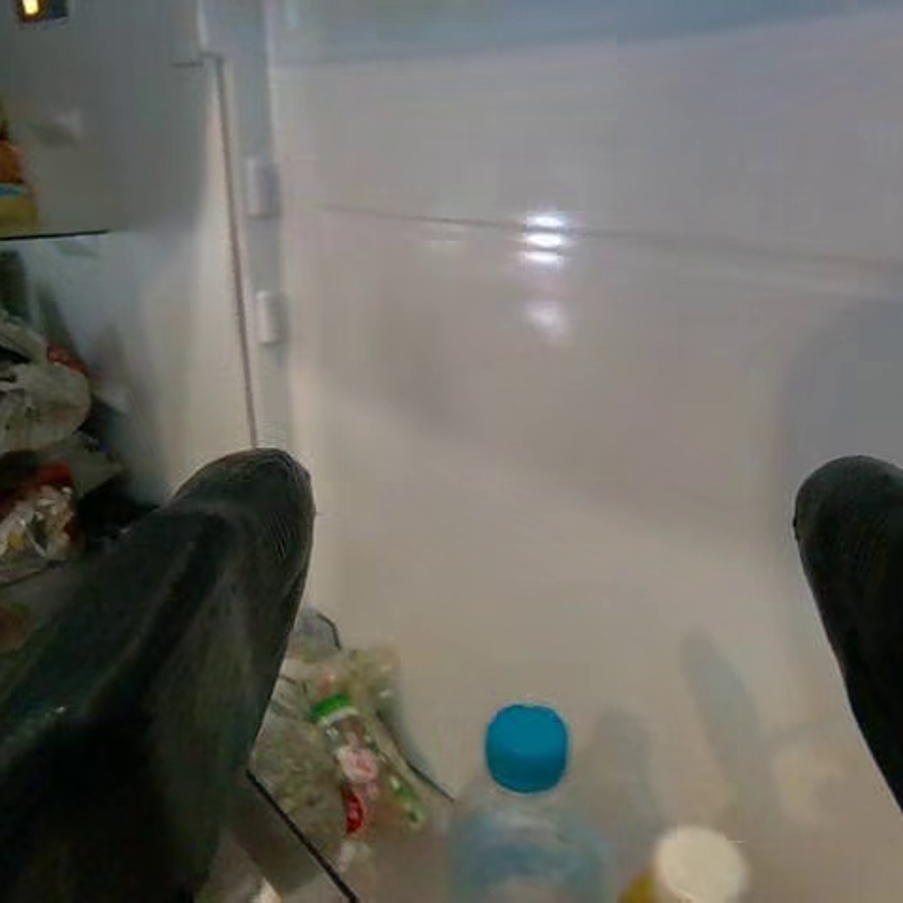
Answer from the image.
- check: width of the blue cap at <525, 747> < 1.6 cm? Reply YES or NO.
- NO
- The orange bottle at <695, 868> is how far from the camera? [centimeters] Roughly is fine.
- ~24 cm
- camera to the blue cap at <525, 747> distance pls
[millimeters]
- ~262 mm
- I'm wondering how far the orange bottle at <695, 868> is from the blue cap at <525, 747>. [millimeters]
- ~64 mm
